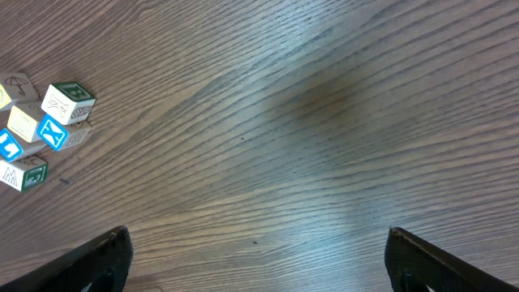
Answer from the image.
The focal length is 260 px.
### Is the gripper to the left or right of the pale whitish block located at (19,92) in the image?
right

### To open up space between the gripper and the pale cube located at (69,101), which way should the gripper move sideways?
right

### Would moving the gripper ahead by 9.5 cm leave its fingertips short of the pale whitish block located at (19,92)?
yes

